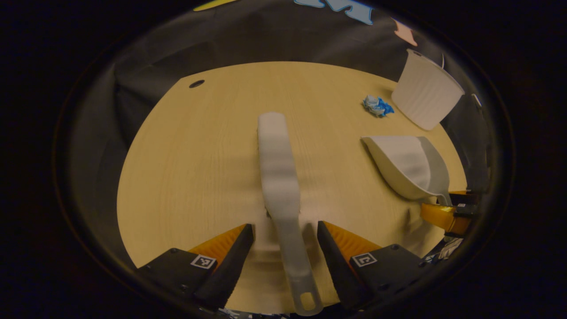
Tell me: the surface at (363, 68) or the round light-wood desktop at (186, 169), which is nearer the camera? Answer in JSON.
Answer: {"result": "round light-wood desktop at (186, 169)"}
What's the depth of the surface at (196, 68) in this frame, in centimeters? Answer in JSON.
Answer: {"result_cm": 39.8}
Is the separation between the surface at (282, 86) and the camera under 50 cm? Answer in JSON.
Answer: {"result": true}
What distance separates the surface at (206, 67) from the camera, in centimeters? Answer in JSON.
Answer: {"result_cm": 41.4}
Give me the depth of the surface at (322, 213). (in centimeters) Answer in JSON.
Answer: {"result_cm": 17.2}
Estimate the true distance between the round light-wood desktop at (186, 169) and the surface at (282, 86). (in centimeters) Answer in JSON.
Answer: {"result_cm": 31.2}
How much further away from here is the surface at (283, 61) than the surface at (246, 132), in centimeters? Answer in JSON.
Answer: {"result_cm": 20.4}
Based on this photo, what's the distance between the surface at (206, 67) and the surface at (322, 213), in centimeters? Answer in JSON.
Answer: {"result_cm": 70.8}
